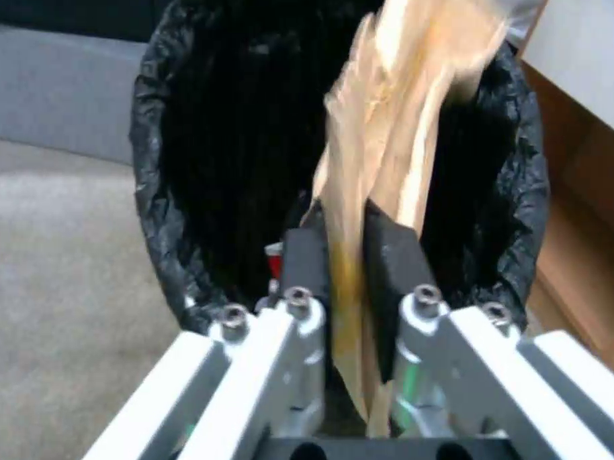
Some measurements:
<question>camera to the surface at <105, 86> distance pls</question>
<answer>about 55.5 centimetres</answer>
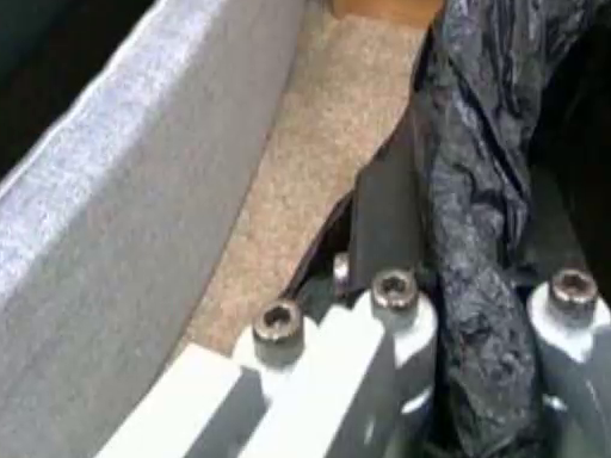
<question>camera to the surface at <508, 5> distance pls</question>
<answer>about 11.7 centimetres</answer>
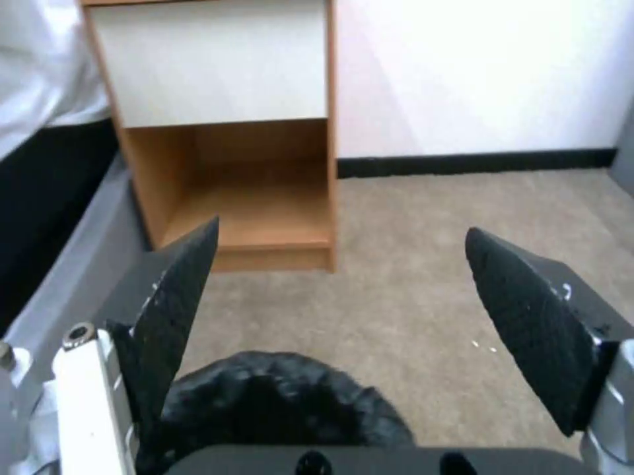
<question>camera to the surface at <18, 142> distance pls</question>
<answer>about 39.6 centimetres</answer>
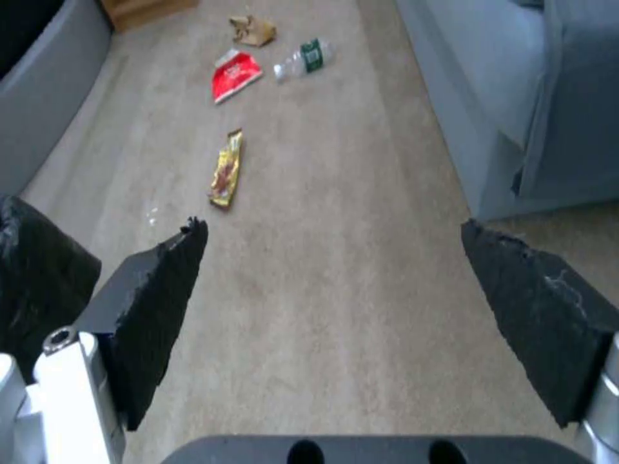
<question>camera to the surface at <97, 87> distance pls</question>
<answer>about 123.7 centimetres</answer>
